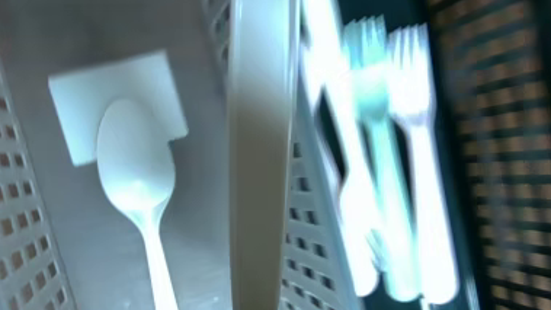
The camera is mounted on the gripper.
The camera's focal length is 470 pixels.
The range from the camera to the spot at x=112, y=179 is twenty-four centimetres.
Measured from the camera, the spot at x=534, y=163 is twenty-three centimetres away.
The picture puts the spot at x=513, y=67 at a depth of twenty-three centimetres.
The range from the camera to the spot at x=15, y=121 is twenty-two centimetres.
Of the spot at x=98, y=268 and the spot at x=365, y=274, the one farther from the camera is the spot at x=365, y=274.
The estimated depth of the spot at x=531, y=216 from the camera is twenty-four centimetres.
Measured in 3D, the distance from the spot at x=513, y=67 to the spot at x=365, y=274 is thirteen centimetres.
